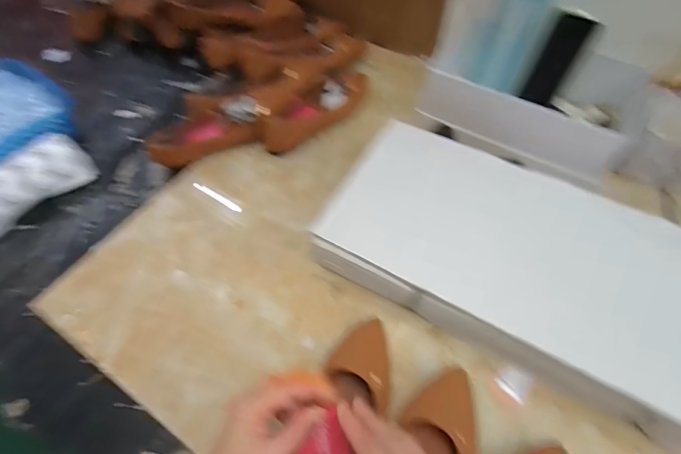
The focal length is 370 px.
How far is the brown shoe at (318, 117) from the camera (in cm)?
67.7
